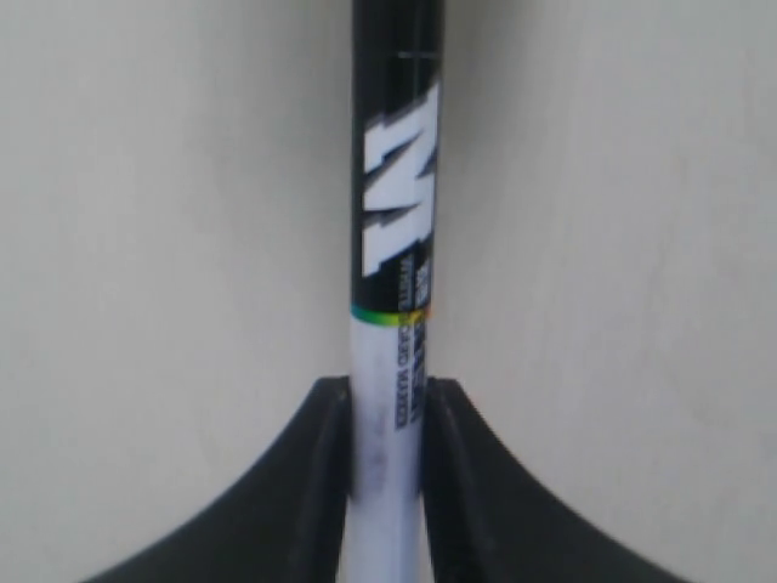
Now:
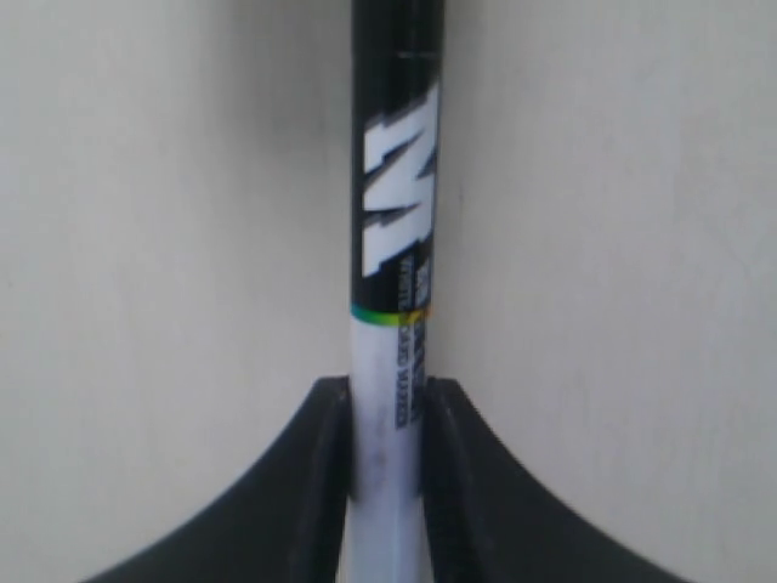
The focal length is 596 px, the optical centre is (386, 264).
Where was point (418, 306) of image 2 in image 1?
moved
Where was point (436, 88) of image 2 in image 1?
moved
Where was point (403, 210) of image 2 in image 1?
moved
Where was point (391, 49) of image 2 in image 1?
moved
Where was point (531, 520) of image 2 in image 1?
on the gripper
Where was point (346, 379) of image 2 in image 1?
on the gripper
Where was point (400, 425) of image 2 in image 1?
moved
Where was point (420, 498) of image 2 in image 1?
moved
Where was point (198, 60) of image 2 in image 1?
out of view
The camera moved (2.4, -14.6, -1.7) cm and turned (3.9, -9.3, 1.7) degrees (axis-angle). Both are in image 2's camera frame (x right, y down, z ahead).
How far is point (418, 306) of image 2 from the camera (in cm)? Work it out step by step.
Same point in image 1: it moved, so can't triangulate
Estimated depth ~ 9.6 cm
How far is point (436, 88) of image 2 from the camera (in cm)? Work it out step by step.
Same point in image 1: it moved, so can't triangulate
Estimated depth ~ 8.7 cm
